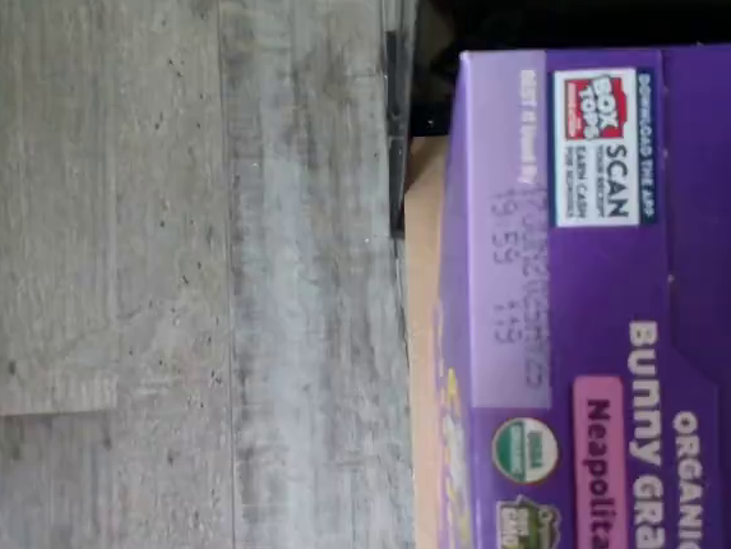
Camera-to-pixel x=339, y=193 range?
[A] 40.3 cm
[B] 23.6 cm
-> [A] 40.3 cm
Need to know if pixel x=12, y=17 is further from the camera than pixel x=466, y=105.
[A] No
[B] Yes
-> [B] Yes
Estimate depth: pixel x=527, y=192.
[A] 8.2 cm
[B] 12.1 cm
-> [B] 12.1 cm
please estimate depth for pixel x=484, y=96
[A] 12.4 cm
[B] 6.2 cm
[C] 24.7 cm
[D] 3.1 cm
-> [A] 12.4 cm
Quick one: depth of pixel x=264, y=198?
[A] 40.3 cm
[B] 23.2 cm
-> [A] 40.3 cm
i need the depth for pixel x=255, y=370
[A] 70.5 cm
[B] 12.1 cm
[C] 39.1 cm
[D] 21.7 cm
-> [C] 39.1 cm
Report the point-to-point distance between pixel x=466, y=105 and pixel x=527, y=192.
-> 1.8 cm.
